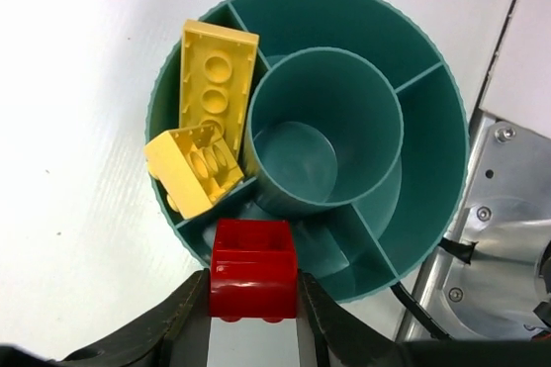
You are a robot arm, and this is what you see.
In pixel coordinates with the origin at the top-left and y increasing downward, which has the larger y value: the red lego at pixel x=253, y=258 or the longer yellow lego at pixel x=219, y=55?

the red lego

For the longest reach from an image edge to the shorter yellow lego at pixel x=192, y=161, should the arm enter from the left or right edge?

right

